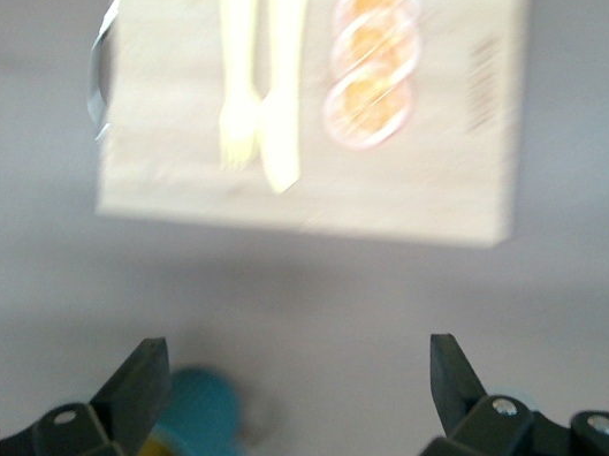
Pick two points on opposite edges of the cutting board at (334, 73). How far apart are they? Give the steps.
Physical size ≈ 33.8 cm
Edge pixels: (113, 57), (521, 87)
Size in pixels = √((521 - 113)² + (87 - 57)²) = 409 px
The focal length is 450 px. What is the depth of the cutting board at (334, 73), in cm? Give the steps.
Depth = focal length · physical size / size in pixels = 450 · 33.8 / 409 = 37.2 cm
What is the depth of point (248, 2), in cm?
36.3
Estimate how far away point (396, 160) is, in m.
0.348
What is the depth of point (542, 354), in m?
0.351
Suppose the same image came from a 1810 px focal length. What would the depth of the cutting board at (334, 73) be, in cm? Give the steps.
Depth = focal length · physical size / size in pixels = 1810 · 33.8 / 409 = 149.6 cm
